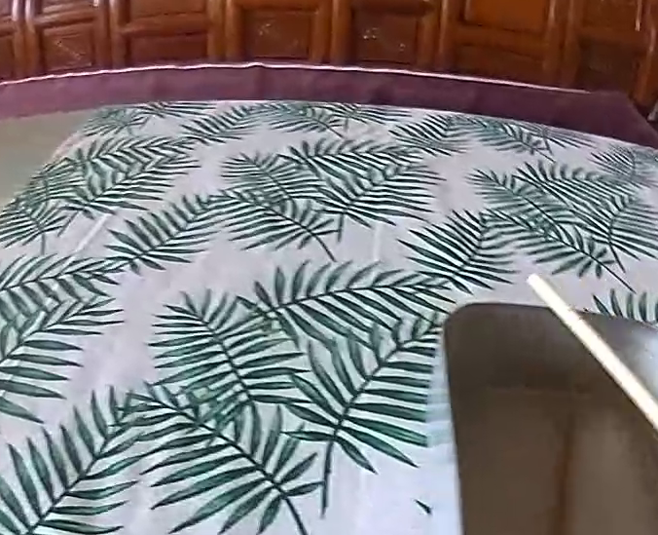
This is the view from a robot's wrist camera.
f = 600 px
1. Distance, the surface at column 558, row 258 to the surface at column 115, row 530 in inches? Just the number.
13.2
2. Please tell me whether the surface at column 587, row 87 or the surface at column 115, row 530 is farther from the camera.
surface at column 587, row 87
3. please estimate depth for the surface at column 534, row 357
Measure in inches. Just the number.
10.8
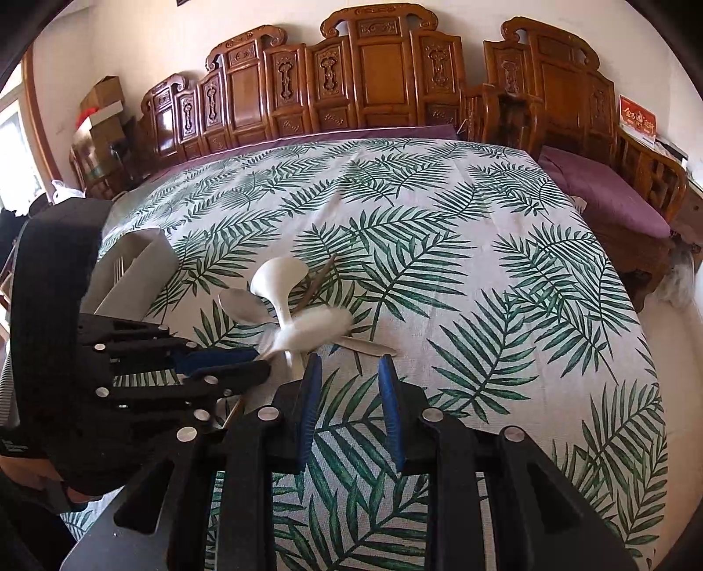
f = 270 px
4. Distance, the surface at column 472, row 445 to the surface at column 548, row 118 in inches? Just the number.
29.3
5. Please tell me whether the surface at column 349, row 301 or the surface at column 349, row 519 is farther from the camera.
surface at column 349, row 301
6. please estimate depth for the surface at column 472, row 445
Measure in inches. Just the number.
2.5
